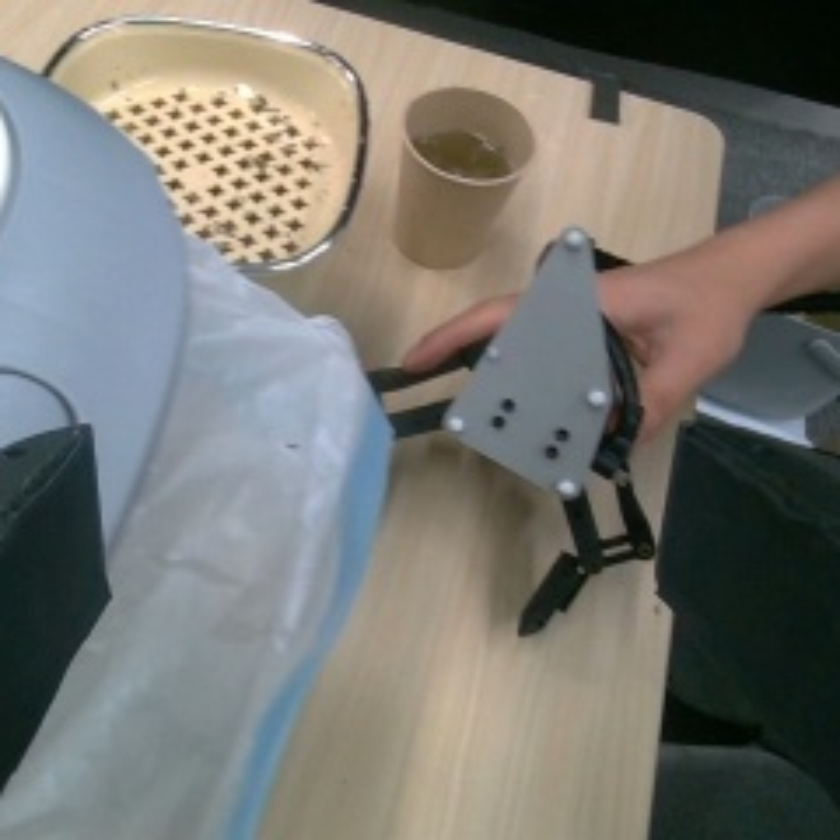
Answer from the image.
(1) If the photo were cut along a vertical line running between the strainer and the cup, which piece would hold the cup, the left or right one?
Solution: right
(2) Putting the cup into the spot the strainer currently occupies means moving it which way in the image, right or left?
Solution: left
